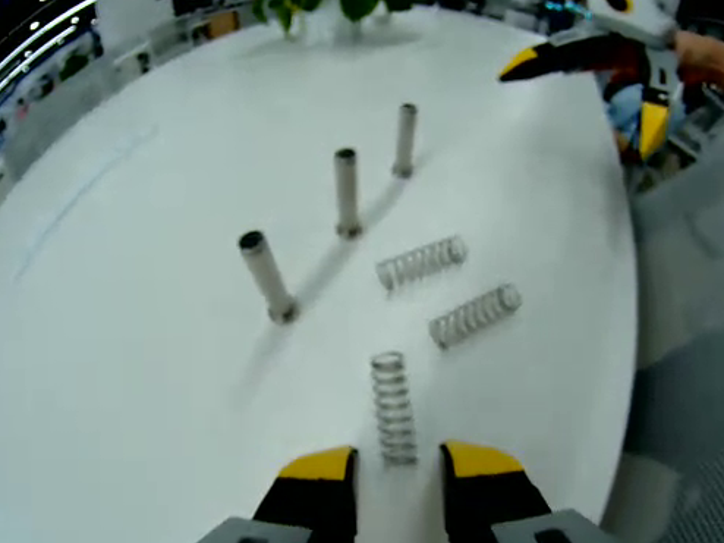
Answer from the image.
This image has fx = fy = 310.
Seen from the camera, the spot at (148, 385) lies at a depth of 14 centimetres.
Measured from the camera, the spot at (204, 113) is 34 centimetres away.
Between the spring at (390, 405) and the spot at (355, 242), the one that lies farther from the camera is the spot at (355, 242).
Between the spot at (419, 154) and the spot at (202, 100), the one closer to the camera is the spot at (419, 154).
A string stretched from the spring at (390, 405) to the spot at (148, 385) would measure 14 centimetres.
